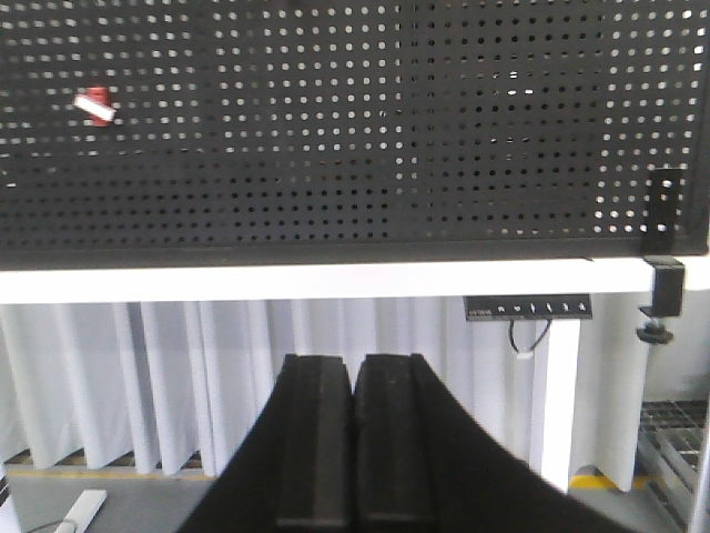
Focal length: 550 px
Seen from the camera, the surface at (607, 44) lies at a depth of 21.5in.
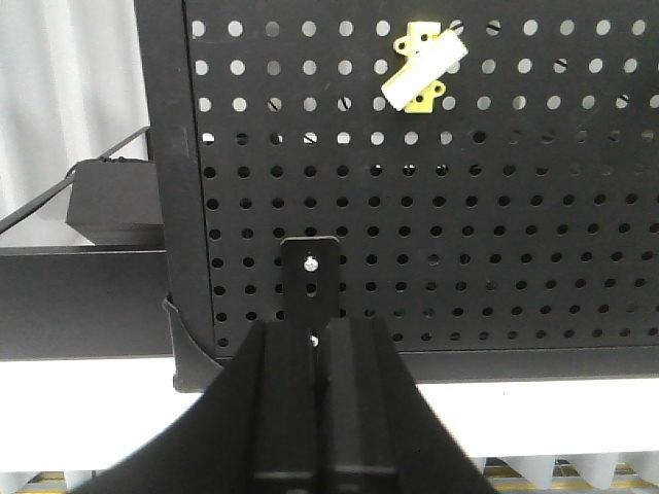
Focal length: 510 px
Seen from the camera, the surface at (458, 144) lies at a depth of 9.4in.
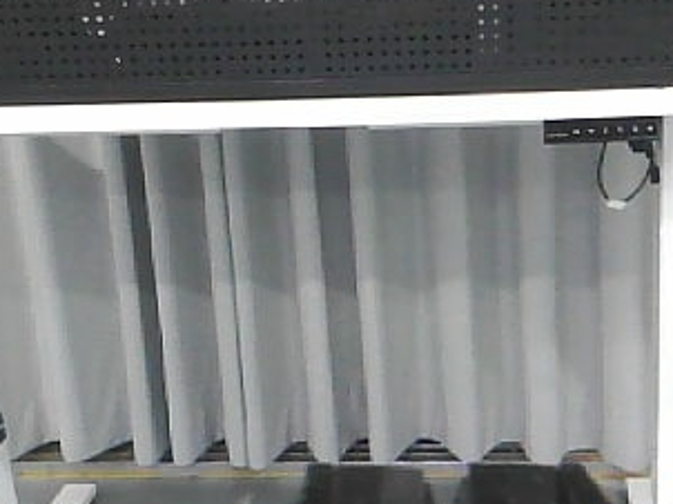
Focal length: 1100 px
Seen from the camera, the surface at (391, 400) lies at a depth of 82.8in.
